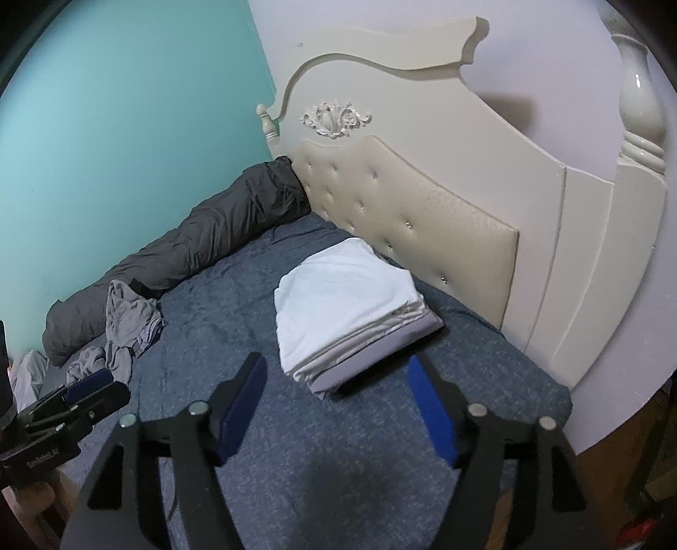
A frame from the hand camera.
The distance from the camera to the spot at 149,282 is 94 cm.
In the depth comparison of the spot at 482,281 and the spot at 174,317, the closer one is the spot at 482,281.
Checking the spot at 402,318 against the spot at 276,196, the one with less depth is the spot at 402,318.
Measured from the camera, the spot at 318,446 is 38 cm away.
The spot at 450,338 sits 44 cm from the camera.
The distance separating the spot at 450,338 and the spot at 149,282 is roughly 117 cm.
